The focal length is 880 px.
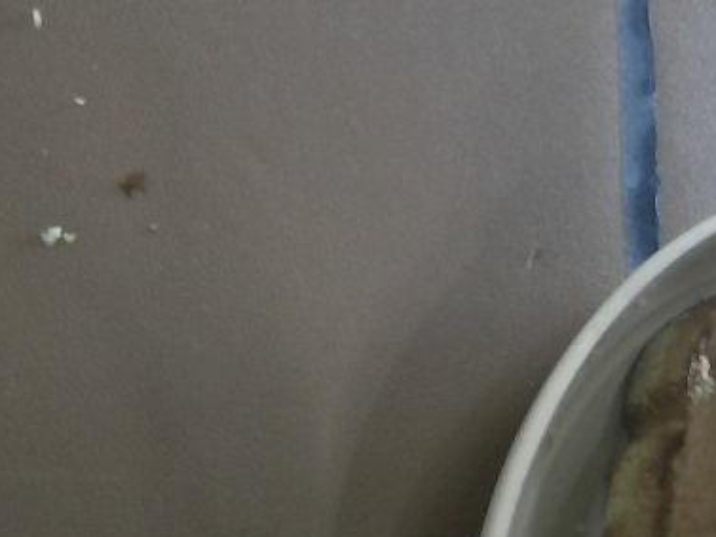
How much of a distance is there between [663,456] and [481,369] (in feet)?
0.130

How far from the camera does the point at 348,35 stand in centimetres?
18.0

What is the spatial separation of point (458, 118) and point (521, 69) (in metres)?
0.020

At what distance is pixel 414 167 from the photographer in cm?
18.1

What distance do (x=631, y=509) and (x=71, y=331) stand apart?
107 mm

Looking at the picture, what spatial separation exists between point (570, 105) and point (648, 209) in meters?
0.030

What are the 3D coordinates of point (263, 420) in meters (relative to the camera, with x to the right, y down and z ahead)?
(-0.017, 0.028, 0.163)

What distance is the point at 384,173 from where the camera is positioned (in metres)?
0.178

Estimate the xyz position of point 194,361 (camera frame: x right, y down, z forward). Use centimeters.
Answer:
(-2.9, 1.7, 16.1)

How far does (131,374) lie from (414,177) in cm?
6.7

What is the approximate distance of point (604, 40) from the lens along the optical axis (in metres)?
0.201

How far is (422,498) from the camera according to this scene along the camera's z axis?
0.559ft

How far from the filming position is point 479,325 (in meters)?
0.180

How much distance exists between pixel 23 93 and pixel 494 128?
0.299ft

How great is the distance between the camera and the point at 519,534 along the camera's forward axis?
0.169m

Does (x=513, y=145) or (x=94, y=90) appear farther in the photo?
(x=513, y=145)

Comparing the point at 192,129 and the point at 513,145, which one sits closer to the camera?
the point at 192,129

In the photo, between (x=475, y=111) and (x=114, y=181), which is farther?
(x=475, y=111)

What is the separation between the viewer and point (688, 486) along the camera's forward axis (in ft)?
0.468

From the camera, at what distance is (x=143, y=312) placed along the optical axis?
0.159 meters

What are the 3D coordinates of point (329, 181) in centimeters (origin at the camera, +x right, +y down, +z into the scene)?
(-0.5, -1.7, 17.4)
